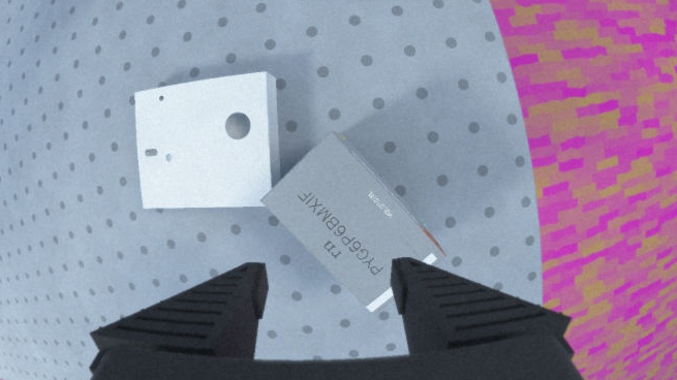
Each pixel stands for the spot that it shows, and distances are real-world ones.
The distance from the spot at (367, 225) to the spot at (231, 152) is 0.12 m.
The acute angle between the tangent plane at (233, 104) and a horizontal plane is 0°.
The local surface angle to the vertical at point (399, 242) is 90°.
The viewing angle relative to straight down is 10°.
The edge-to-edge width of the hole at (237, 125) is 0.02 m.
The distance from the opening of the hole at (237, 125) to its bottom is 0.02 m.
